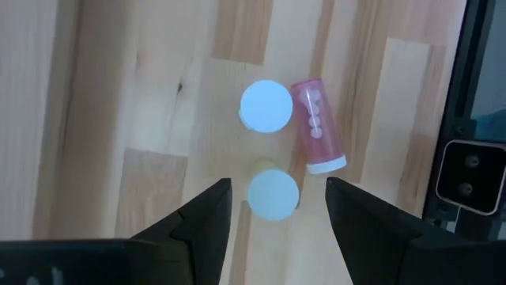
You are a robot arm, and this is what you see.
**For the upright yellow bottle at x=273, y=194 to reach the toppled pink bottle at x=318, y=131, which vertical direction in the image does it need to move?**
up

**In the robot's view, is the upright yellow bottle at x=273, y=194 narrower than 2.5 inches?**
yes

